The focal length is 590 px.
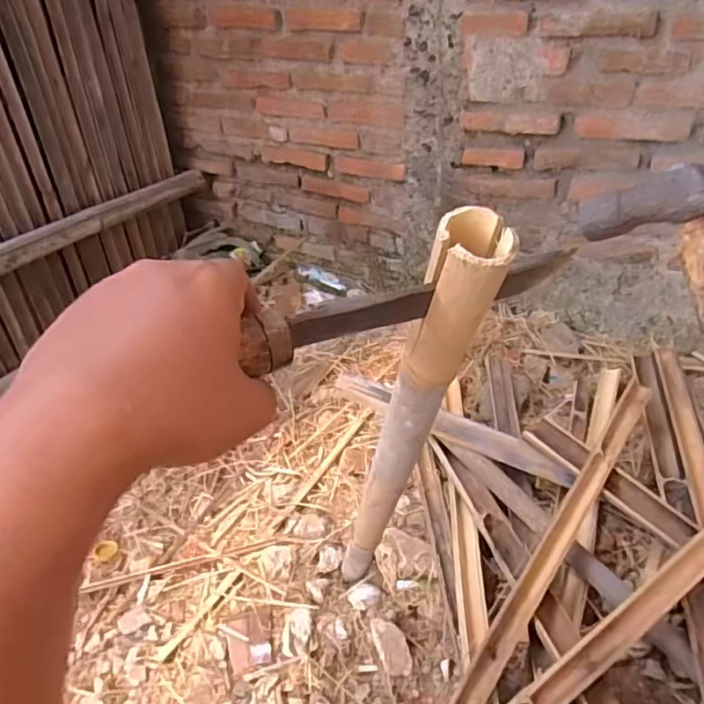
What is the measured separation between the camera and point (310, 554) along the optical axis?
101.0cm

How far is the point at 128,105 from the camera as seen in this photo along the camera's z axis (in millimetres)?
1667

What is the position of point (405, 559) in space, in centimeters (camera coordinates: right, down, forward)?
(8.8, 34.4, 97.1)

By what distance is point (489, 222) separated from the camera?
328 mm

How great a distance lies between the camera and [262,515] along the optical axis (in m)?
1.078

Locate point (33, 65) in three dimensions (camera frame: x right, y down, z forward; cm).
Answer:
(-76.8, -69.2, 141.4)

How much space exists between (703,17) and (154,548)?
4.754 feet

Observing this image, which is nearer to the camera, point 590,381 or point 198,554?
point 198,554

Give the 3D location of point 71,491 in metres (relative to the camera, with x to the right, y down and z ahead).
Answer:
(-0.086, 0.043, 0.180)

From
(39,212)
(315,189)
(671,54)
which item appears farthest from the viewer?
(315,189)

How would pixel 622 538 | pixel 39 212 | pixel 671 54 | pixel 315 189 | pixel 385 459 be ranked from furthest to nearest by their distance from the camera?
pixel 315 189 → pixel 39 212 → pixel 671 54 → pixel 622 538 → pixel 385 459

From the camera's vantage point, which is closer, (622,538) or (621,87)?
(622,538)

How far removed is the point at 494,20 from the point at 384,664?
129.8cm

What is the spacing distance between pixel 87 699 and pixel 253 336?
831 mm

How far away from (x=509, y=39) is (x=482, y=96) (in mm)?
126

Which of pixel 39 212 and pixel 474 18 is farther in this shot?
pixel 39 212

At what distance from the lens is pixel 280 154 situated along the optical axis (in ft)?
5.673

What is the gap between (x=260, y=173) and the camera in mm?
1814

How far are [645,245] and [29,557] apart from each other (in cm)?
145.2

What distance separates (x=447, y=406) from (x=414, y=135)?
697mm

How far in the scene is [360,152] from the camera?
1.567 m

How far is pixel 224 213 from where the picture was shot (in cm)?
195.6

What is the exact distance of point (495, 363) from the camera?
128.5 centimetres
